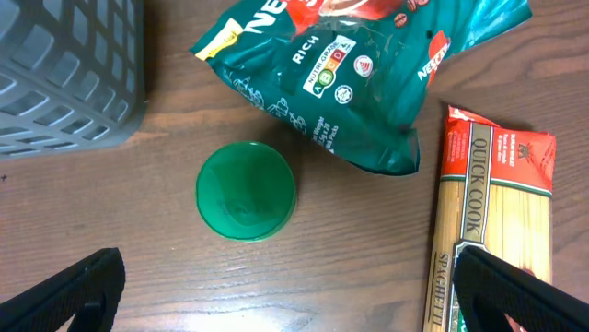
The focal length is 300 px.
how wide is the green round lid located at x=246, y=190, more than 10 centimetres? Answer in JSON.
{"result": false}

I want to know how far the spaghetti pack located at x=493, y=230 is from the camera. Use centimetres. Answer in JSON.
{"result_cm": 23.0}

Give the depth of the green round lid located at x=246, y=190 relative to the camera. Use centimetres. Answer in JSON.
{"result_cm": 19.2}

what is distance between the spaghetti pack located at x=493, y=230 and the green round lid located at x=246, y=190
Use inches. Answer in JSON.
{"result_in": 7.6}

